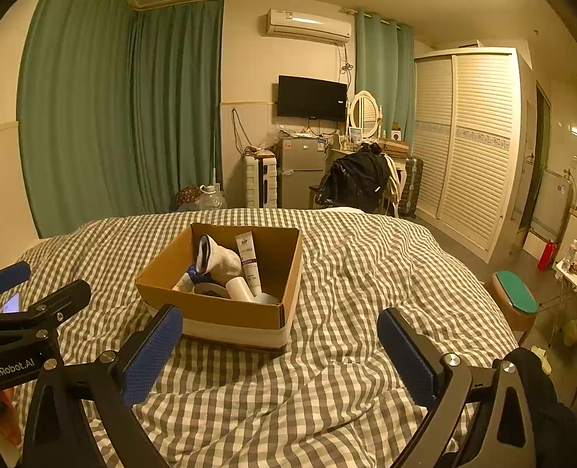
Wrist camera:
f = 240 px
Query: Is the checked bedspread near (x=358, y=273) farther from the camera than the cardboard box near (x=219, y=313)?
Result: Yes
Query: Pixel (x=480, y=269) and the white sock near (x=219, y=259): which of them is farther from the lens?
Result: That's pixel (x=480, y=269).
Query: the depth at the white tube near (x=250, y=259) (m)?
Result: 0.422 metres or so.
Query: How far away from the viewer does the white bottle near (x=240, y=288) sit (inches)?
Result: Maybe 14.0 inches.
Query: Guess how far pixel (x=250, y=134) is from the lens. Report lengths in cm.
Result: 224.6 centimetres.
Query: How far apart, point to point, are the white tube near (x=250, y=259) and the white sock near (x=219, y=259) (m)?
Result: approx 0.063 metres
